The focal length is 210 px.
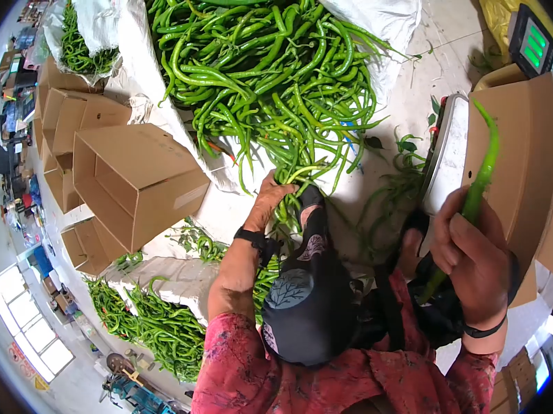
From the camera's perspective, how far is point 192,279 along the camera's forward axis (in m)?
0.646

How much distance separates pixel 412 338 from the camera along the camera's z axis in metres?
0.276

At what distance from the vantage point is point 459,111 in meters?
0.344

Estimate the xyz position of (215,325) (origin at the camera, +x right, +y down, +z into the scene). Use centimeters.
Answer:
(-9.5, 18.6, 28.4)

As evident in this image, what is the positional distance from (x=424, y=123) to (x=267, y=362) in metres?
0.659

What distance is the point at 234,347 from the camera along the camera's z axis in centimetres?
24.0

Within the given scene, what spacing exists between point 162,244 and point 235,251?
614 mm

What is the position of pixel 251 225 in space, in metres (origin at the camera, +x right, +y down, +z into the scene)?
(-0.052, 0.039, 0.446)

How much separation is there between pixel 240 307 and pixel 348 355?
0.193 meters

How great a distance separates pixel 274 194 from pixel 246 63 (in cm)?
31.7

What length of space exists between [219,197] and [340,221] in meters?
0.395

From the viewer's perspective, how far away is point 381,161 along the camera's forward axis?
1.723ft

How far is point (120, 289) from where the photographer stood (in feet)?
2.269

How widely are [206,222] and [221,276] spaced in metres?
0.397

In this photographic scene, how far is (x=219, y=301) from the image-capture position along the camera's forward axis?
326mm

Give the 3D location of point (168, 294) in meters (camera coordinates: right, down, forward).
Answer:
(-0.348, 0.290, 0.584)

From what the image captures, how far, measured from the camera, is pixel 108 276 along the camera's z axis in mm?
749

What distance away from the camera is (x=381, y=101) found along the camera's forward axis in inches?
17.60
